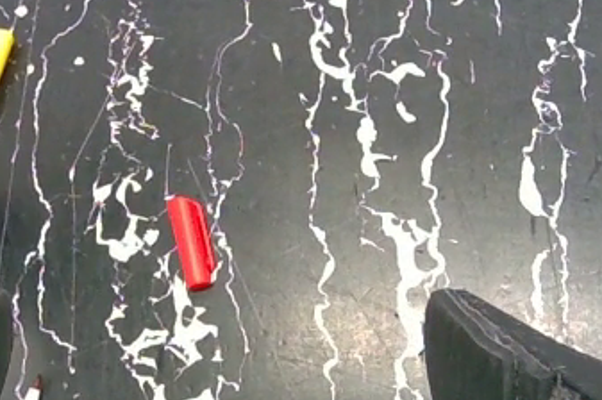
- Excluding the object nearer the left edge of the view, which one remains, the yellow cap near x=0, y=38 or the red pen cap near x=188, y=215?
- The red pen cap.
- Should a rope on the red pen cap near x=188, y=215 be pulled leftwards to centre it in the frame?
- No.
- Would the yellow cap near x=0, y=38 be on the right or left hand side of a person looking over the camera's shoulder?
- Left.
